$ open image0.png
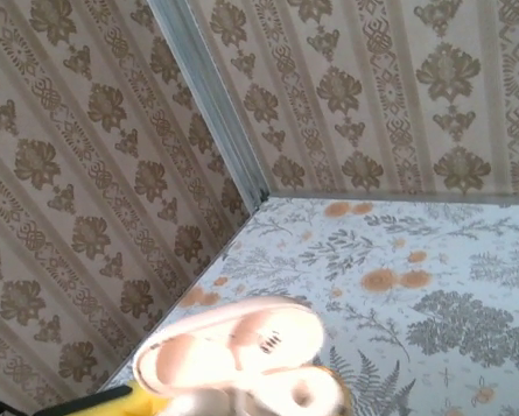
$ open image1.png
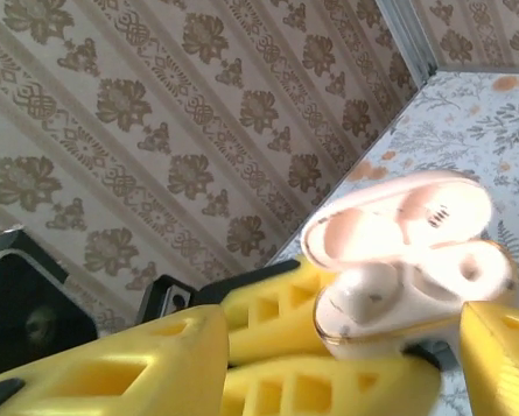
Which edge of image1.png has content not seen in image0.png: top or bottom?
bottom
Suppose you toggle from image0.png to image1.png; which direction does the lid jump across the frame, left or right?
right
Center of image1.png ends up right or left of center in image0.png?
left
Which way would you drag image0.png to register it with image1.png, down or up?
up
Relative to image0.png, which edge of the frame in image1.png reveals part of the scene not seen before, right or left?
left
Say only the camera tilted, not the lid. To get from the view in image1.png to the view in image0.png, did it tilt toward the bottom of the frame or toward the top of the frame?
toward the top of the frame
